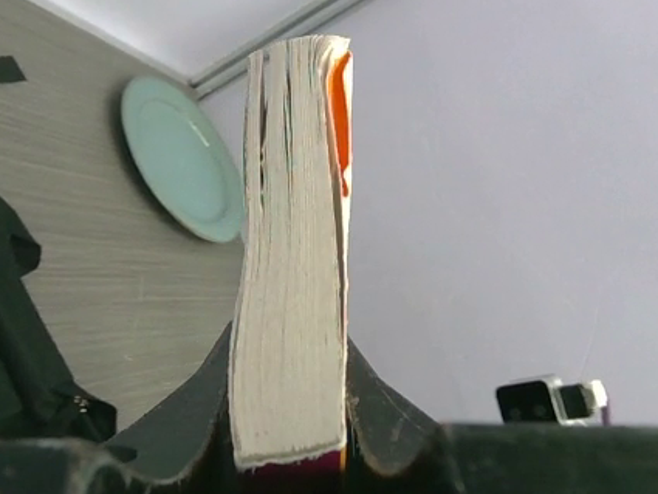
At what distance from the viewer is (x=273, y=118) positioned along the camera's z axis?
98mm

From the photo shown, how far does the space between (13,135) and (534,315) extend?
0.575 m

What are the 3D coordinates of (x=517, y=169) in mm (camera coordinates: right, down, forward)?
(224, -92, 735)

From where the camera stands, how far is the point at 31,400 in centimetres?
34.8

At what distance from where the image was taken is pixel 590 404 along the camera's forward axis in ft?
1.350

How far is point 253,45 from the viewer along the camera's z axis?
0.874 meters

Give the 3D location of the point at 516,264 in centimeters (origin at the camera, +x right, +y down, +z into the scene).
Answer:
(22.0, 2.0, 72.5)

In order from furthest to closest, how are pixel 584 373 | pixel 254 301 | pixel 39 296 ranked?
pixel 584 373 > pixel 39 296 > pixel 254 301

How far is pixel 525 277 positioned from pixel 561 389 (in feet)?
1.038

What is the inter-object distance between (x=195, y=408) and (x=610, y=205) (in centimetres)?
69.1

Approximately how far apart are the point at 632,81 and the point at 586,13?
0.324ft

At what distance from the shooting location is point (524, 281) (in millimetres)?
719

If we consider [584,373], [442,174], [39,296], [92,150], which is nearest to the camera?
[39,296]

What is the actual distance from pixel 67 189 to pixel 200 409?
51.4cm

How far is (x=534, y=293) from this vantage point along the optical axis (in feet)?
2.340

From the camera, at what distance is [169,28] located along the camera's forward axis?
2.616 ft

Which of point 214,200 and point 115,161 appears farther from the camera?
point 214,200

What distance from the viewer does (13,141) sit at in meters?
0.513

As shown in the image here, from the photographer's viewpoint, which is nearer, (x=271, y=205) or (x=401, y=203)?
(x=271, y=205)

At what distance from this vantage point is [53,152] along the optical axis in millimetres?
554

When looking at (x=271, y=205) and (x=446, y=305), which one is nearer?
(x=271, y=205)

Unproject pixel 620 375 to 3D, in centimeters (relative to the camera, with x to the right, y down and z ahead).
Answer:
(32.0, 14.1, 67.2)

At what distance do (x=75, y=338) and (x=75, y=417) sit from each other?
139 millimetres
